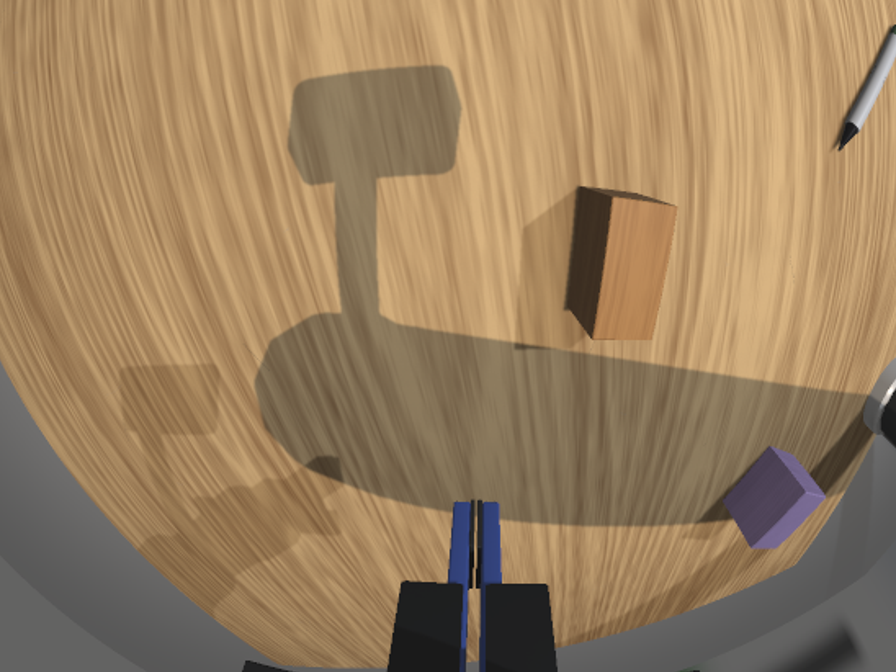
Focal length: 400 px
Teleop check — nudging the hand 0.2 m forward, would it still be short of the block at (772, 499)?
no

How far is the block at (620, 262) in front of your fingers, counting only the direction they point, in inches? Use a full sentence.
Measured along the approach axis, the fingertips are short of the block at (620, 262) by 2.5 in.

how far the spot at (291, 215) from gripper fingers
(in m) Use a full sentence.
From the end effector fingertips to the spot at (291, 215) it is 0.148 m.

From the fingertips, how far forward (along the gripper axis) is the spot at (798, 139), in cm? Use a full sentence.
Along the tool axis, the spot at (798, 139) sits beyond the tool tip by 11.0 cm.

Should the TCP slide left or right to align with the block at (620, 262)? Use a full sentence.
Relative to the end effector, the block at (620, 262) falls on the right.

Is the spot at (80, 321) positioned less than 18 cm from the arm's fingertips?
no

